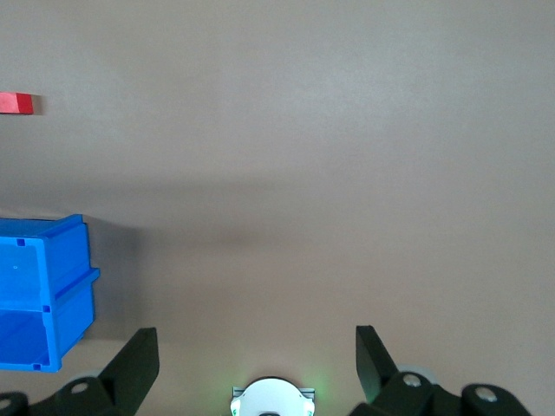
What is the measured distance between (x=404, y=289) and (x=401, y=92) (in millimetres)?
386

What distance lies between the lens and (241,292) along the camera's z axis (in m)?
0.701

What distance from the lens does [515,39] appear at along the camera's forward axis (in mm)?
569

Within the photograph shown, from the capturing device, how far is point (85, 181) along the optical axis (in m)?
0.660

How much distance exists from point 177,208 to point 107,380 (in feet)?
1.880

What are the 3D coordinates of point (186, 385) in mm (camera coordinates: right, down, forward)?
(-214, 403, 762)

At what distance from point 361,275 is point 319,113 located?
0.330 metres

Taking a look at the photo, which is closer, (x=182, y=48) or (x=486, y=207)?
(x=182, y=48)

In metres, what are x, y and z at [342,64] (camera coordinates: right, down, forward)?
(0.112, -0.256, 0.590)

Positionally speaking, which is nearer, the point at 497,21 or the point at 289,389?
the point at 497,21

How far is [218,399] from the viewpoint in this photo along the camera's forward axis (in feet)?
2.518

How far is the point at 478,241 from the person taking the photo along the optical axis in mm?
654

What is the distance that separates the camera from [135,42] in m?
0.596

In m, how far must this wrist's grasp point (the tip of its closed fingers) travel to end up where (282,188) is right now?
0.493

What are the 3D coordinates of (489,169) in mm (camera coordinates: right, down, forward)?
(391, -75, 621)

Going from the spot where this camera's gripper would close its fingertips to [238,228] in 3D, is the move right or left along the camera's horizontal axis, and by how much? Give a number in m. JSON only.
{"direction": "left", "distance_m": 0.070}

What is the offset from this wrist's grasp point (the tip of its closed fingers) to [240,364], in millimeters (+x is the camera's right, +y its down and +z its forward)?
(-76, 285, 579)

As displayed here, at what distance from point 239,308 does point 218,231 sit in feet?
0.574

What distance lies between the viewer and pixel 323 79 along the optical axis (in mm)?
597

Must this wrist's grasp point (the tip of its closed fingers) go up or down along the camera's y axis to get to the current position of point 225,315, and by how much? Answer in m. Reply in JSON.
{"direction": "down", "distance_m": 0.166}

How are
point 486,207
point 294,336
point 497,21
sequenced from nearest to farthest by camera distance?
point 497,21, point 486,207, point 294,336

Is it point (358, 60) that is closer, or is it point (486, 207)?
point (358, 60)

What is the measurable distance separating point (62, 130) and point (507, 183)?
33.59 inches

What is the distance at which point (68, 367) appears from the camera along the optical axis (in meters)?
0.763

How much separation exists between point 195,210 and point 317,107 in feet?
1.001

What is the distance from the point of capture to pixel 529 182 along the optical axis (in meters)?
0.623

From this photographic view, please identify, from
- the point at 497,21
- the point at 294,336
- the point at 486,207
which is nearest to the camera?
the point at 497,21
